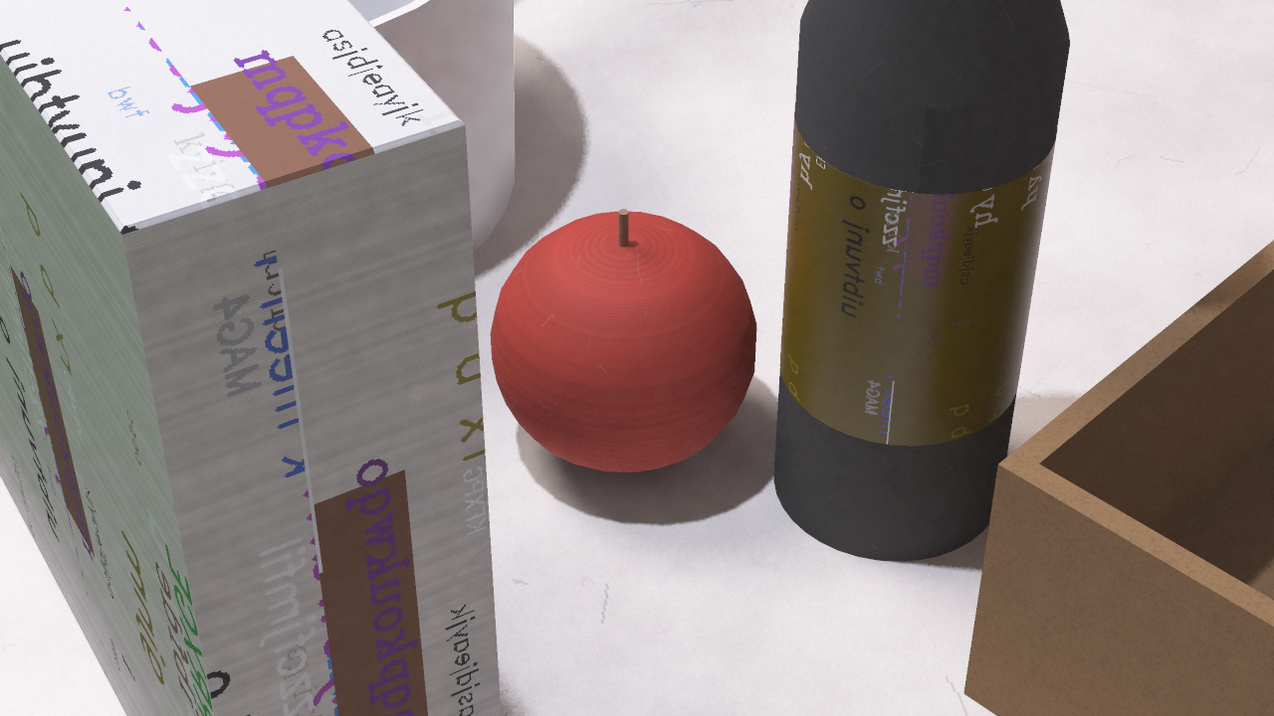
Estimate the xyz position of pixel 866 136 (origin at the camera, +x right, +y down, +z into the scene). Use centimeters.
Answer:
(5.0, -4.8, 46.8)

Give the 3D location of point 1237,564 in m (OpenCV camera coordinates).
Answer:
(0.151, 0.052, 0.542)

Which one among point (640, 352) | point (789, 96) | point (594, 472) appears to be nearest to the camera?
point (640, 352)

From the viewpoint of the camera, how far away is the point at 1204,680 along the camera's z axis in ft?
1.478

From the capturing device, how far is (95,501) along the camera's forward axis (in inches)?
17.29

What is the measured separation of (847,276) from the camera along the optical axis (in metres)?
0.495

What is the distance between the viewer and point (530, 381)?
539 millimetres

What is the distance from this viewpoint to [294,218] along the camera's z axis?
341mm

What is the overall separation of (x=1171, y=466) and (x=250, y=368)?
0.263m

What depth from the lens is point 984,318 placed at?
500 millimetres

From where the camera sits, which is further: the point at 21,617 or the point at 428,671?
the point at 21,617

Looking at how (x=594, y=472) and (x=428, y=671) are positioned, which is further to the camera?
(x=594, y=472)

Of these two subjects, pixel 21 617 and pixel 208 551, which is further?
pixel 21 617

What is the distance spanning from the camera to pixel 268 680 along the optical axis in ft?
1.314

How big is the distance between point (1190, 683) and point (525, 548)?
0.175m

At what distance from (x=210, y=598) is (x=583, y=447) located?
0.176 meters

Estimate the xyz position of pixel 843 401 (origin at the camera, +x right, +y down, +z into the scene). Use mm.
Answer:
(50, 10, 518)

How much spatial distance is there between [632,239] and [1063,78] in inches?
4.79

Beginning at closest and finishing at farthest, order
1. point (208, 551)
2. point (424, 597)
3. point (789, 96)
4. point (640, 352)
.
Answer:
point (208, 551), point (424, 597), point (640, 352), point (789, 96)

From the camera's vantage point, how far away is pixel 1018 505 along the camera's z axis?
46.6 centimetres

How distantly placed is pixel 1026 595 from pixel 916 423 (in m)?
0.056

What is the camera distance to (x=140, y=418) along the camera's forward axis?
1.192 ft

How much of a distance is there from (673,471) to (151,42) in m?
0.240
